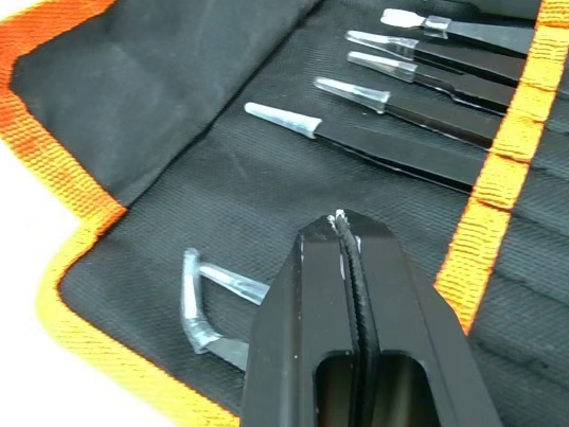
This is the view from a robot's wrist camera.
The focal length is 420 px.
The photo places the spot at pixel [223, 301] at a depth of 0.10 m.
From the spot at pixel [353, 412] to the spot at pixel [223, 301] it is 0.05 m.
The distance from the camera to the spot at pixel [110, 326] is 0.10 m.
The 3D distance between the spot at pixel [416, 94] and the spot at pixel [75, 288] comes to 0.11 m.
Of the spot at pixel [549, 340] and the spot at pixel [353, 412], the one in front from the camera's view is the spot at pixel [353, 412].
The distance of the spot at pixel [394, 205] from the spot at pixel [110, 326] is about 0.08 m.
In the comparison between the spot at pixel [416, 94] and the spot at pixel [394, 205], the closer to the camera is the spot at pixel [394, 205].
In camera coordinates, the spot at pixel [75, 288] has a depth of 0.11 m.
